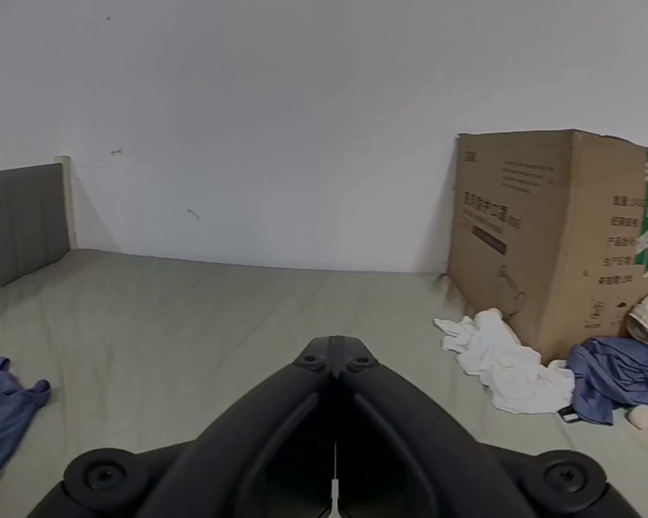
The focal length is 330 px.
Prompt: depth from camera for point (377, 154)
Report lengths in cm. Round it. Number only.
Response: 106

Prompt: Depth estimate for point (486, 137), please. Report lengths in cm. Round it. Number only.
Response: 82

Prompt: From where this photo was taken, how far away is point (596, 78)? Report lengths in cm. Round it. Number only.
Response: 90

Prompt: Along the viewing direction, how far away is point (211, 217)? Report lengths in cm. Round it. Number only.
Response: 115

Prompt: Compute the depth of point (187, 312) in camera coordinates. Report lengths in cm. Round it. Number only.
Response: 81

